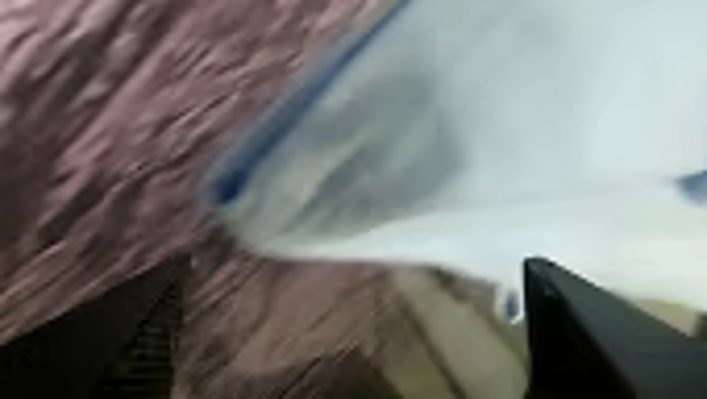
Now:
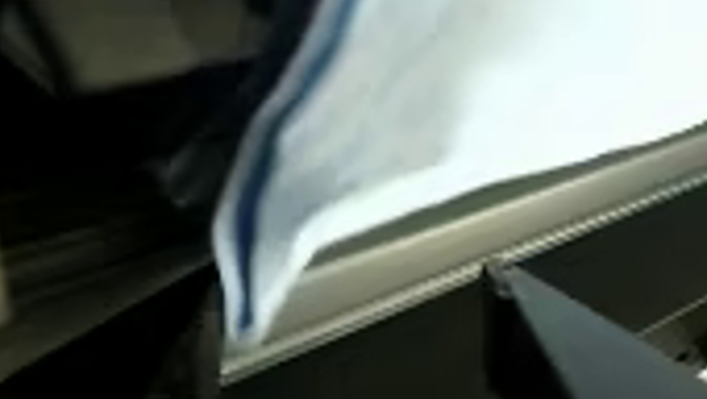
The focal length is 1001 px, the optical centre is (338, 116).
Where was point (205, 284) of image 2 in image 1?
on the gripper
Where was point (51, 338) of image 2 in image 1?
on the gripper
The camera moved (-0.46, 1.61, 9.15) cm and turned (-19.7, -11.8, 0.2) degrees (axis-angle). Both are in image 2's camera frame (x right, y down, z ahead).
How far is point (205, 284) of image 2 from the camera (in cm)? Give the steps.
In image 1: it moves with the camera, so can't triangulate
Depth ~ 14.4 cm
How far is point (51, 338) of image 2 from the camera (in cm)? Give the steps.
In image 1: it moves with the camera, so can't triangulate
Depth ~ 14.4 cm
